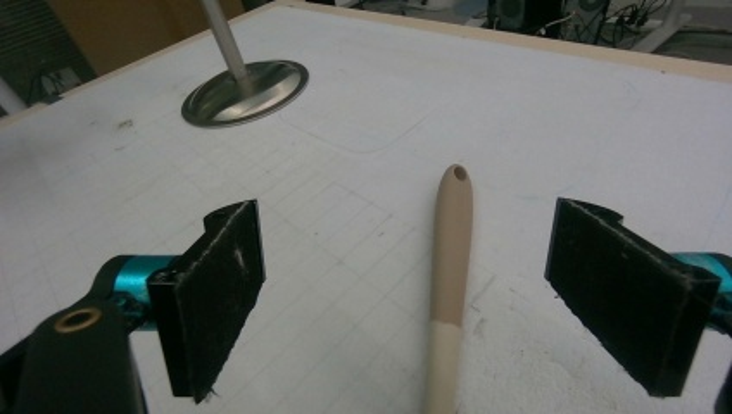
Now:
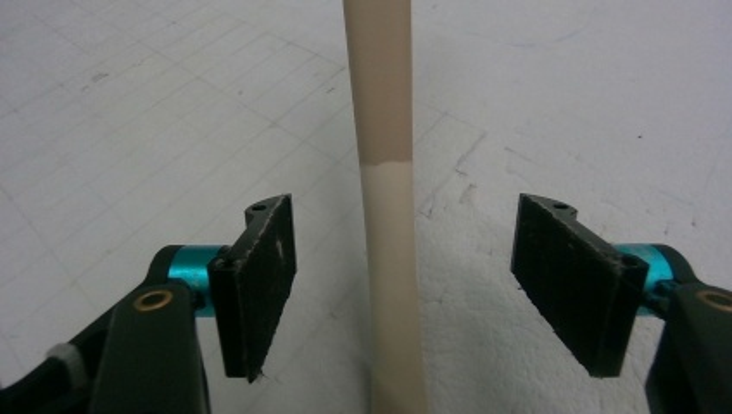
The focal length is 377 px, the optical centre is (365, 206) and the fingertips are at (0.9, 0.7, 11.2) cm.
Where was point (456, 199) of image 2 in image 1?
[471, 330]
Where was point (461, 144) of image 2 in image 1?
[476, 284]
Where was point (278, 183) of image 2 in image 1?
[342, 311]
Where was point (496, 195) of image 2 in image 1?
[500, 330]
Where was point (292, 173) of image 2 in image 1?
[353, 303]
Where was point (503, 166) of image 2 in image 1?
[507, 304]
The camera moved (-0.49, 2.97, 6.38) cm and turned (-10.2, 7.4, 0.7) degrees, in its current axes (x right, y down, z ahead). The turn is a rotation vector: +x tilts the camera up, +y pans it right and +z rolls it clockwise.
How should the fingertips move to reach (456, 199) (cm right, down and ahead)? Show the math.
In image 1: (471, 330)
Lens distortion: small
Corrected for the turn = (471, 330) rotated by (10.2, -7.4, -0.7) degrees = (418, 256)
Parallax in y = 256 - 199 = 57 px
Pixels from centre = 256 - 206 = 50 px
Depth = (focal length * move down - pixels from centre * move ahead) / parallax = (377 * 2.97 - 50 * 6.38) / 57 = (1119.69 - 319) / 57 = 800.69 / 57 = 14.0 cm
Right of the camera = (x - centre x) * depth / focal length = (456 - 365) * 14.0 / 377 = 3.4 cm
Down from the camera = (y - centre y) * depth / focal length = (199 - 206) * 14.0 / 377 = -0.3 cm
From the fingertips = (right, down, depth) - fingertips = (3.4, -0.3, 14.0) - (0.9, 0.7, 11.2) = (2.5, -1.0, 2.8) cm
Between the fingers? no
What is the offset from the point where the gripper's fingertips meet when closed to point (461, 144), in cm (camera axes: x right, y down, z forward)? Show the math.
In image 1: (476, 284)
Lens distortion: small
Corrected for the turn = (476, 284) rotated by (10.2, -7.4, -0.7) degrees = (423, 213)
Parallax in y = 213 - 144 = 69 px
Pixels from centre = 213 - 206 = 7 px
Depth = (focal length * move down - pixels from centre * move ahead) / parallax = (377 * 2.97 - 7 * 6.38) / 69 = (1119.69 - 44.66) / 69 = 1075.03 / 69 = 15.6 cm
Right of the camera = (x - centre x) * depth / focal length = (461 - 365) * 15.6 / 377 = 4.0 cm
Down from the camera = (y - centre y) * depth / focal length = (144 - 206) * 15.6 / 377 = -2.6 cm
From the fingertips = (right, down, depth) - fingertips = (4.0, -2.6, 15.6) - (0.9, 0.7, 11.2) = (3.1, -3.3, 4.4) cm
Between the fingers? no
